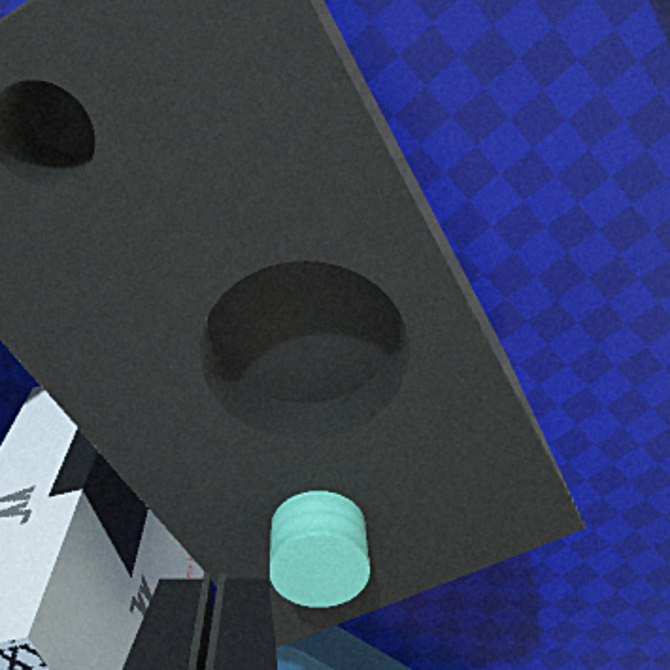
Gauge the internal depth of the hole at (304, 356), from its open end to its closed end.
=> 13 millimetres
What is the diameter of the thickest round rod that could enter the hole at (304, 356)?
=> 40 millimetres
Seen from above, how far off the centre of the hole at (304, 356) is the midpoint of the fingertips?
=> 14 millimetres
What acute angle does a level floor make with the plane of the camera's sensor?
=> 30 degrees
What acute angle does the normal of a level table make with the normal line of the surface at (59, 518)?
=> 90 degrees
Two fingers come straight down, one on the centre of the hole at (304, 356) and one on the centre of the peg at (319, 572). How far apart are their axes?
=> 43 millimetres
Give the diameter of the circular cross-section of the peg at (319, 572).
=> 20 millimetres
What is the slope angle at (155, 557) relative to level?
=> 90 degrees
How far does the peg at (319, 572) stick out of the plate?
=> 13 millimetres
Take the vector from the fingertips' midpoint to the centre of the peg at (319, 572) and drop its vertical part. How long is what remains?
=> 38 millimetres
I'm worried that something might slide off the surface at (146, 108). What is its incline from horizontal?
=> 0 degrees
